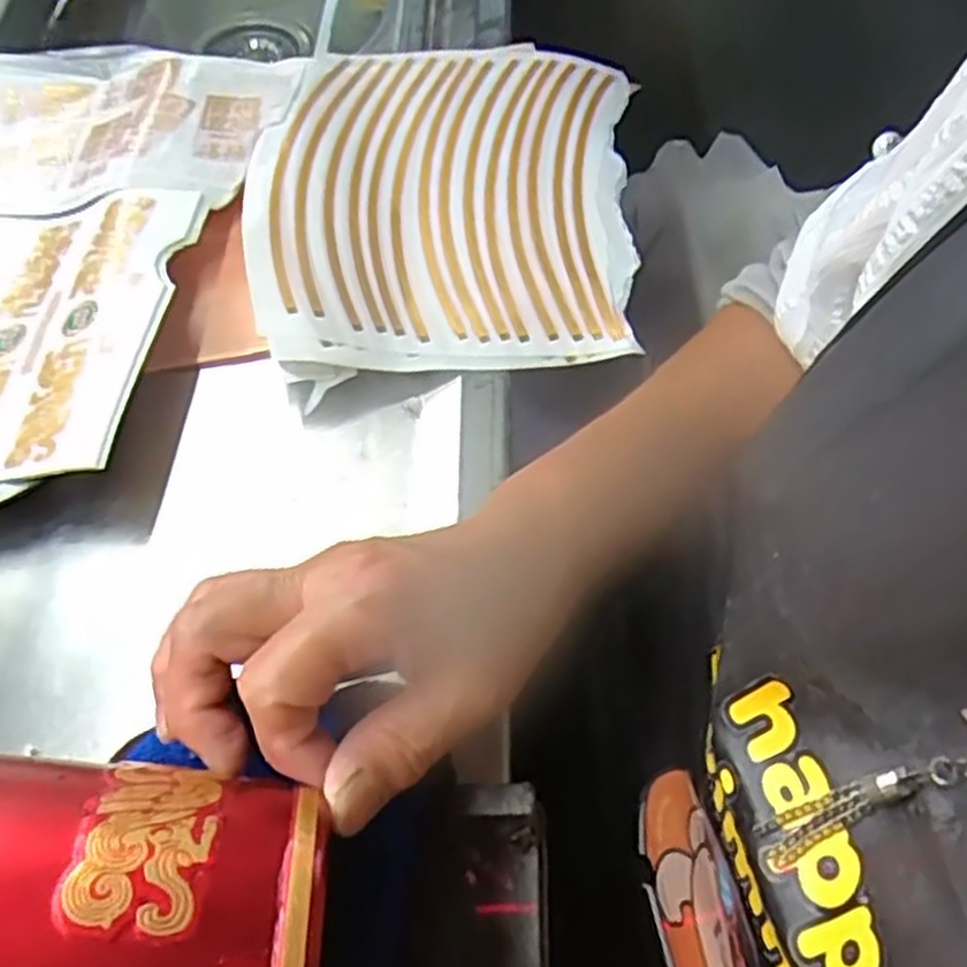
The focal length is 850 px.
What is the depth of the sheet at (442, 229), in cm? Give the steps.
Edges: (243, 241), (633, 241)
Real size ≈ 22.3 cm
Size in the image = 633 − 243 = 390 px
Depth = focal length × real size / size in the image = 850 × 22.3 / 390 = 48.6 cm
